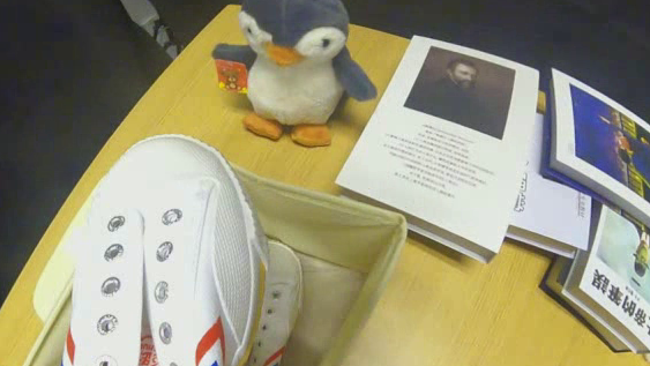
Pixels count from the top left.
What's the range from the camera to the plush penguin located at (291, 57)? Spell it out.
three hundred forty-three millimetres
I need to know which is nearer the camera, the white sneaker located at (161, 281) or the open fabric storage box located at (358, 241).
the white sneaker
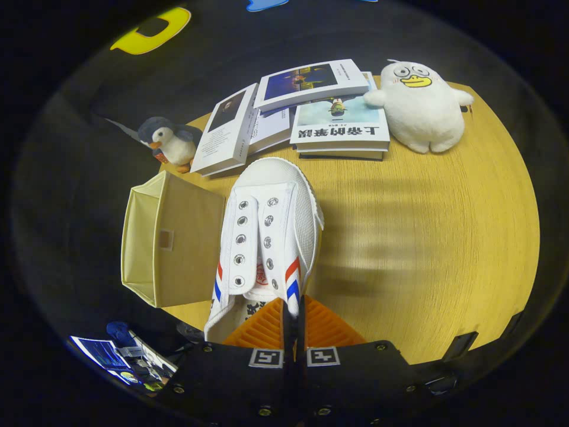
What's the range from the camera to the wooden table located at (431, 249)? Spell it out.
two hundred fifty millimetres
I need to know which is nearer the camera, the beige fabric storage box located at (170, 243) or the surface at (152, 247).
the beige fabric storage box located at (170, 243)
